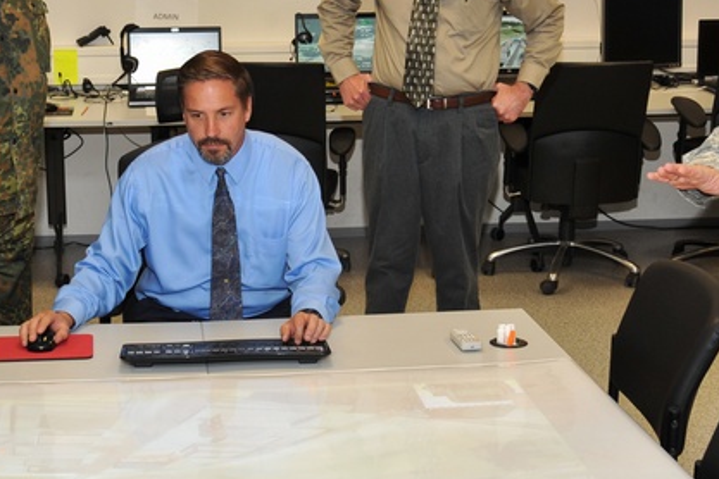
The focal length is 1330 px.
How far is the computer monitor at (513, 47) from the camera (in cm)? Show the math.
Edges: (512, 16), (511, 76)
True size ≈ 28.3 cm
Size in pixels = √((512 - 511)² + (76 - 16)²) = 60 px
Depth = focal length · true size / size in pixels = 1330 · 28.3 / 60 = 627.3 cm
